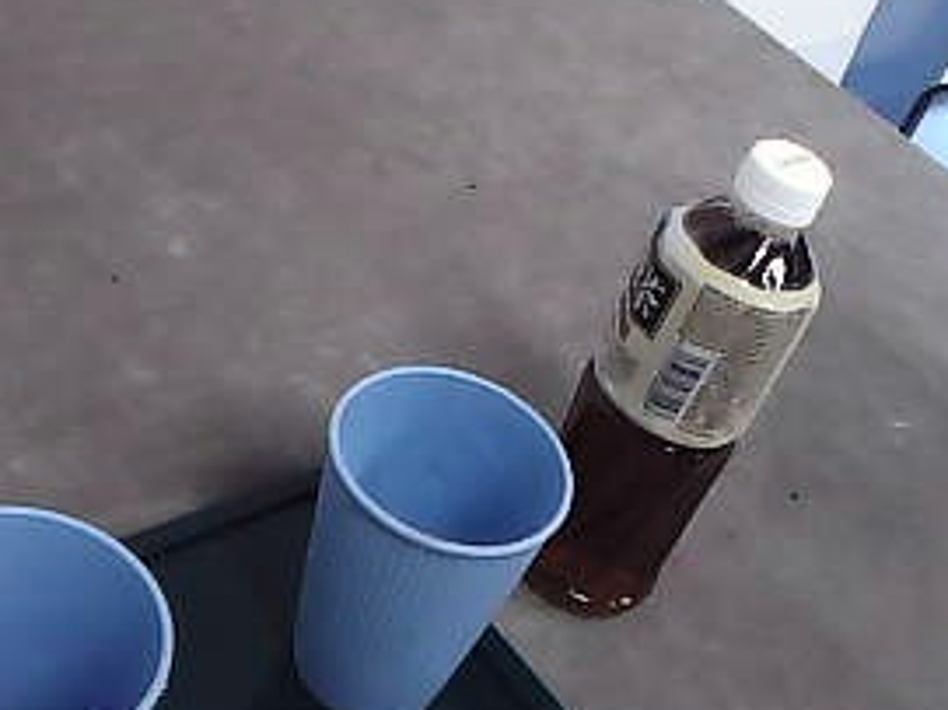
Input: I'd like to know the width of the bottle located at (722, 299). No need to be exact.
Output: 62 millimetres
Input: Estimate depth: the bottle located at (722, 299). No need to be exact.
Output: 553 millimetres
